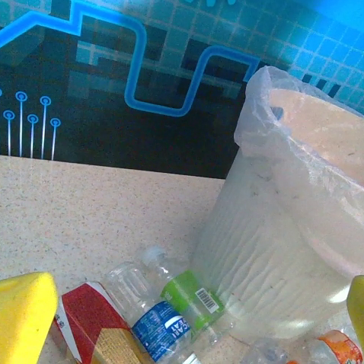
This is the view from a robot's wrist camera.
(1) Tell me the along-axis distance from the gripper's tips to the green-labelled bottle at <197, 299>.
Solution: 209 mm
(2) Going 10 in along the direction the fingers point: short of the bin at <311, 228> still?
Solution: no
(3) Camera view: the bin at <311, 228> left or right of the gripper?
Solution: right
